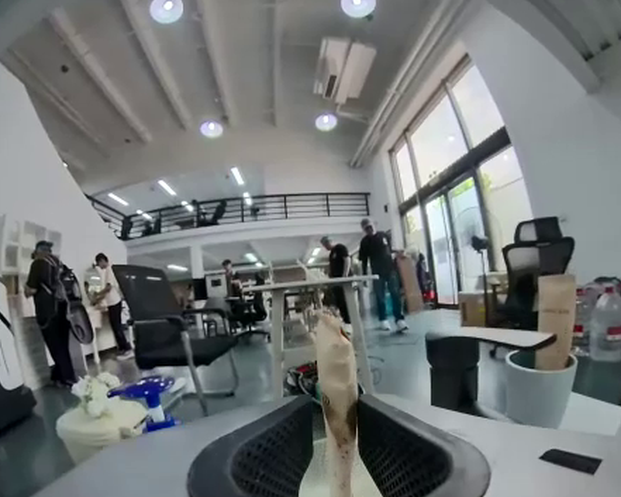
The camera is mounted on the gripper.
<question>Estimate the distance between the camera and the paper-wrapped toothbrush @ (333,369). Answer in a sentence.</question>
<answer>Its depth is about 0.08 m.</answer>
<question>Give me the range from the camera to pixel (255,176). Tell me briefly.</question>
<answer>Looks like 5.98 m.</answer>
<question>How far apart, point to point, are the paper-wrapped toothbrush @ (333,369) and pixel (233,180)? Tell me briefly.</question>
<answer>Just about 6.53 m.</answer>
<question>What distance separates pixel (506,302) from the camera? Tell me briefly.</question>
<answer>1.24 m.</answer>
<question>Please determine whether pixel (397,225) is closer to the camera than pixel (142,276).</question>
<answer>no</answer>
<question>Depth of pixel (187,126) from the viewer? Tell me briefly.</question>
<answer>Approximately 5.28 m.</answer>
<question>Measure pixel (187,126) to pixel (397,225), straight line. Tell me briefly.</question>
<answer>approx 6.20 m</answer>
